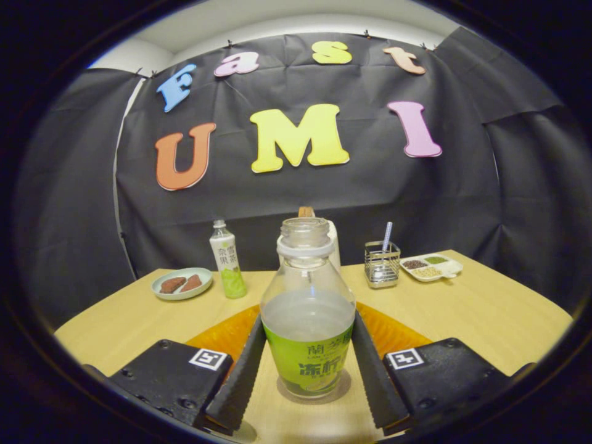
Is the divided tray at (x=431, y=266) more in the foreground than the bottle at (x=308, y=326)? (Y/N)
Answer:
N.
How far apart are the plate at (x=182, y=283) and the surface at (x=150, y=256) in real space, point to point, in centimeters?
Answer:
35.4 cm.
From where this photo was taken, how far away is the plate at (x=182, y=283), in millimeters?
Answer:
507 mm.
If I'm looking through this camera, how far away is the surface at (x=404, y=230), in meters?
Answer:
0.607 m.
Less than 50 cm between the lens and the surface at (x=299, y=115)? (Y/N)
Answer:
N.
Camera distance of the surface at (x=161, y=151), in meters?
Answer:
0.655 m.
